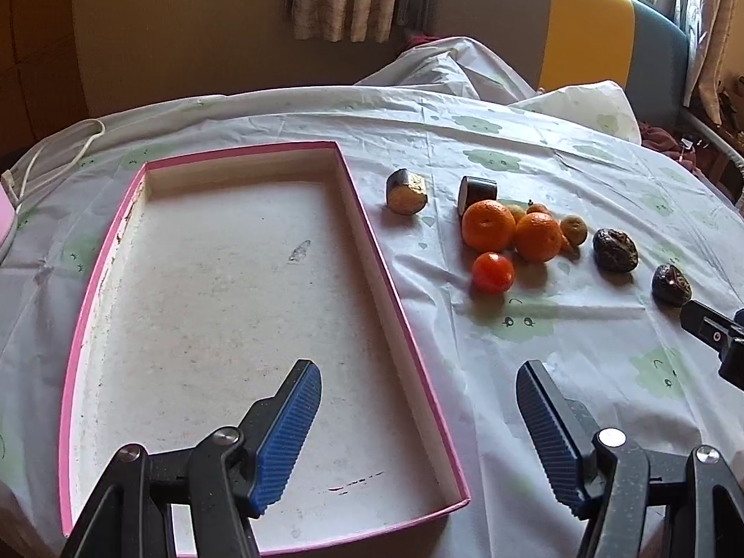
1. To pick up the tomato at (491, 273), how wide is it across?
0.029 m.
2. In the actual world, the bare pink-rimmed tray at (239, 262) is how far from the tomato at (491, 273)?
0.172 m.
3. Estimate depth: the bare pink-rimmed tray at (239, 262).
0.225 m.
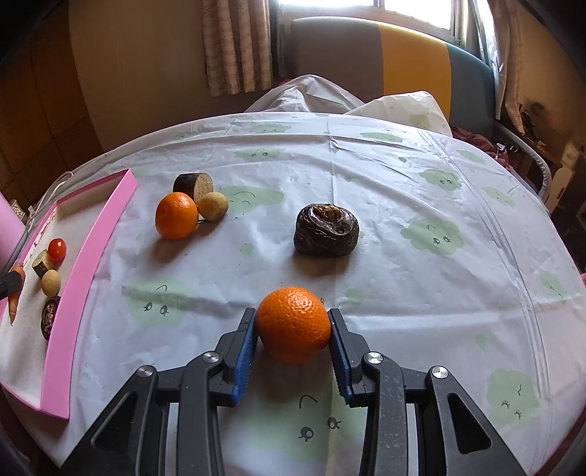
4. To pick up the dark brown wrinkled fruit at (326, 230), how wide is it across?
0.043 m.
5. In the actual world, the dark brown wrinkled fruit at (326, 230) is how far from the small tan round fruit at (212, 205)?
0.099 m.
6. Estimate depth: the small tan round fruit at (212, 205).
0.180 m.
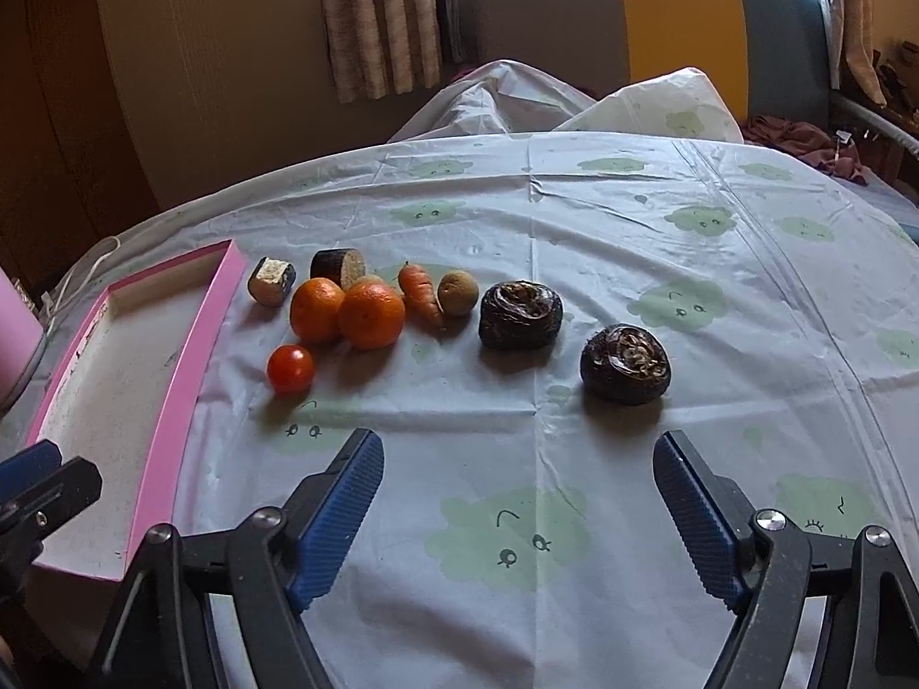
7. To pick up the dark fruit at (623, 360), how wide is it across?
0.045 m.
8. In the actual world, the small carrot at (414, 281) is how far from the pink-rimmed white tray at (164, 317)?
0.254 m.
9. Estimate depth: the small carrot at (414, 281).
0.255 m.
